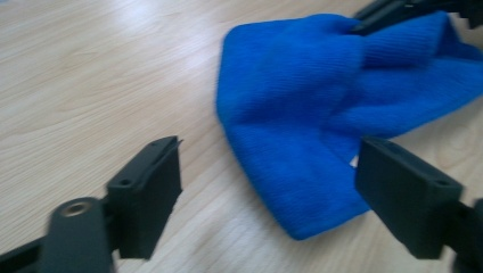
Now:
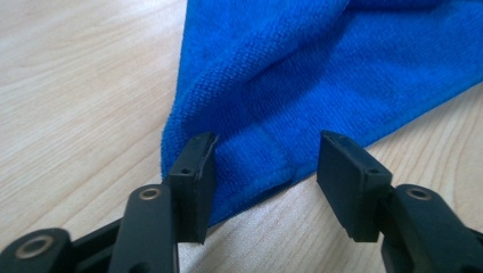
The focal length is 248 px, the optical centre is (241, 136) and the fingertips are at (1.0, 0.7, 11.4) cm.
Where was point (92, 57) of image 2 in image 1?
[118, 102]
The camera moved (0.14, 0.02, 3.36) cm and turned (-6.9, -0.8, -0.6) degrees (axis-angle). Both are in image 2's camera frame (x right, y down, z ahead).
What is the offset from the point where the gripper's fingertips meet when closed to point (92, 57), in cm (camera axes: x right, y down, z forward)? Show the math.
Same point in image 1: (118, 102)
Lens distortion: small
Corrected for the turn = (118, 102) rotated by (6.9, 0.8, 0.6) degrees = (120, 70)
Parallax in x = 120 − 92 = 28 px
Pixels from centre = 120 − 241 = -121 px
Depth = (focal length × move right − pixels from centre × move ahead) / parallax = (248 × 0.14 − (-121) × 3.36) / 28 = (34.72 − (-406.56)) / 28 = 441.28 / 28 = 15.8 cm
Right of the camera = (x − centre x) × depth / focal length = (92 − 241) × 15.8 / 248 = -9.5 cm
Down from the camera = (y − centre y) × depth / focal length = (57 − 136) × 15.8 / 248 = -5.0 cm
From the fingertips = (right, down, depth) − fingertips = (-9.5, -5.0, 15.8) − (1.0, 0.7, 11.4) = (-10.5, -5.7, 4.4) cm
Between the fingers? no
